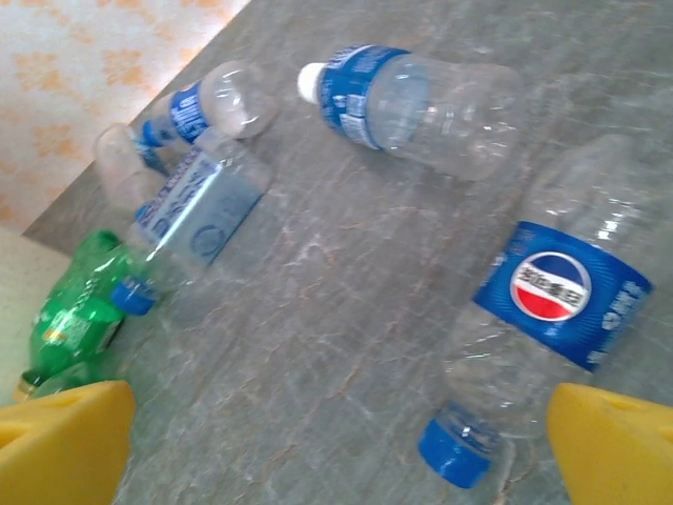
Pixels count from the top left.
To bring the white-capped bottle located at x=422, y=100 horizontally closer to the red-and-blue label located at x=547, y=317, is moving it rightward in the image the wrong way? No.
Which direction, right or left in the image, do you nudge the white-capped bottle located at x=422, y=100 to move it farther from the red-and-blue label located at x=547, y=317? Left.
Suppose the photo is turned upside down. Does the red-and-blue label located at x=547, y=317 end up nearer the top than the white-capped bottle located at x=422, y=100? Yes.
